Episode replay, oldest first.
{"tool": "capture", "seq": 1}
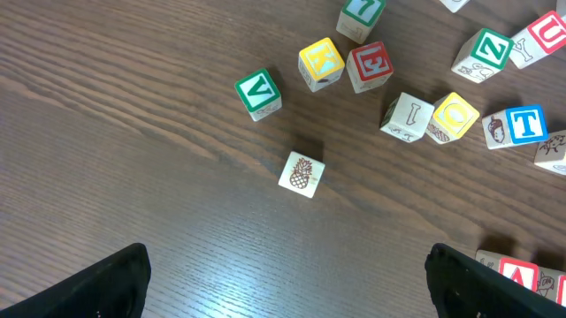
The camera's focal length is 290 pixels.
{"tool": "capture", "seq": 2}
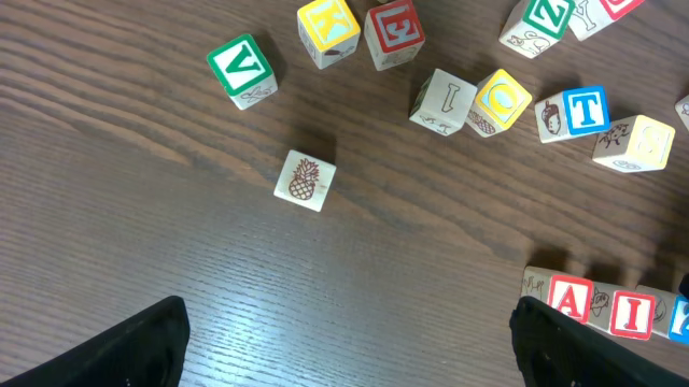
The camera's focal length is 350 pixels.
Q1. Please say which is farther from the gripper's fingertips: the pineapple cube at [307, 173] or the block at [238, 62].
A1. the block

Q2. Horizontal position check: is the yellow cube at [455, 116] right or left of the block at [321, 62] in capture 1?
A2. right

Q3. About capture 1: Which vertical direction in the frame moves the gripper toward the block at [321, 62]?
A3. up

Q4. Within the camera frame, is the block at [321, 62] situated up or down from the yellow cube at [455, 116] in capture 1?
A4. up

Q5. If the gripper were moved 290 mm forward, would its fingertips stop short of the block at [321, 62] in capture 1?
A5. no

